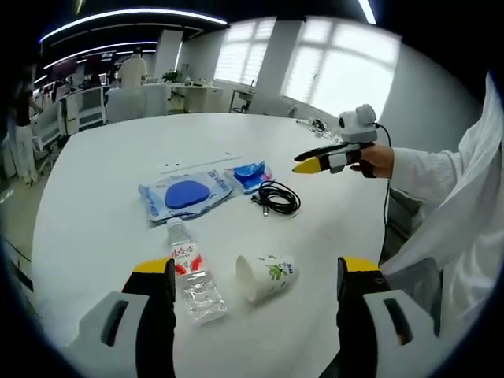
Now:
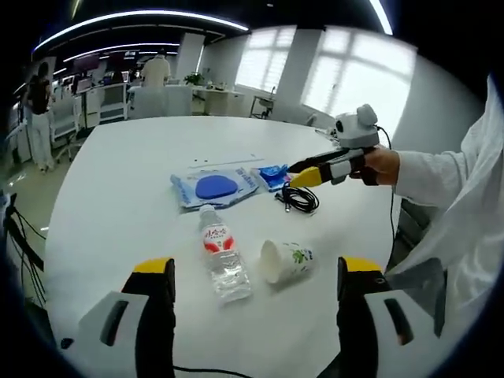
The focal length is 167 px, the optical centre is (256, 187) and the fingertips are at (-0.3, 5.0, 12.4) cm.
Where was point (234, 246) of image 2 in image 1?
[203, 266]
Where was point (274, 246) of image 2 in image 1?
[247, 263]
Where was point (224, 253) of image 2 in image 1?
[192, 274]
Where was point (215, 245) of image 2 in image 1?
[181, 266]
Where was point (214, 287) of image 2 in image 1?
[187, 307]
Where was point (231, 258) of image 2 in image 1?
[199, 280]
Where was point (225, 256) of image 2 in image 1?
[193, 278]
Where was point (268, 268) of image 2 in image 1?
[244, 285]
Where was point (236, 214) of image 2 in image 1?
[209, 224]
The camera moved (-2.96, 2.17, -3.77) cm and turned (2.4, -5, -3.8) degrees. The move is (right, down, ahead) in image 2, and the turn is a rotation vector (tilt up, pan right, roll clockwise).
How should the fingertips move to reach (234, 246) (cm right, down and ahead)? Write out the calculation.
Same point in image 1: (203, 266)
Lens distortion: too large to triangulate
Depth by eye ≈ 23.9 cm
Right of the camera ≈ -3.3 cm
Down from the camera ≈ 8.9 cm
Offset = (right, down, depth) - fingertips = (-3.3, 8.9, 23.9) - (-0.3, 5.0, 12.4) = (-3.0, 3.9, 11.5) cm
If I closed now, would that point be between the fingertips? no
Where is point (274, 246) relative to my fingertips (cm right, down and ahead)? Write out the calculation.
Same point in image 1: (247, 263)
Lens distortion: too large to triangulate
Depth by eye ≈ 24.8 cm
Right of the camera ≈ 2.8 cm
Down from the camera ≈ 9.1 cm
Offset = (right, down, depth) - fingertips = (2.8, 9.1, 24.8) - (-0.3, 5.0, 12.4) = (3.1, 4.1, 12.4) cm
If I closed now, would that point be between the fingertips? no
